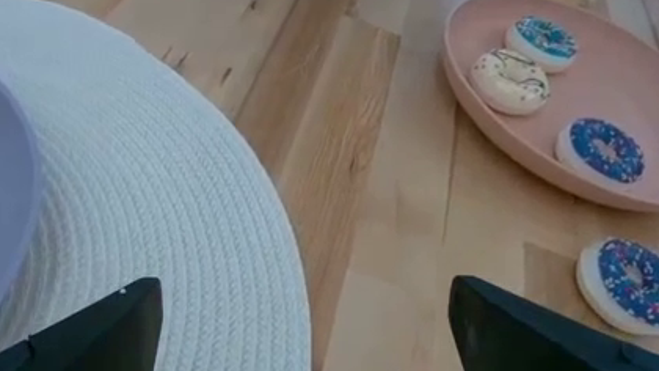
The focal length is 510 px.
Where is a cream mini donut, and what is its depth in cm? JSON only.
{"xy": [509, 82], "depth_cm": 30.3}
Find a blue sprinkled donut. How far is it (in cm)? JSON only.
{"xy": [642, 285], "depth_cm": 23.9}
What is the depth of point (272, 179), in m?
0.25
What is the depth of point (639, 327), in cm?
22.9
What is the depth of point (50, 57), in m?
0.26
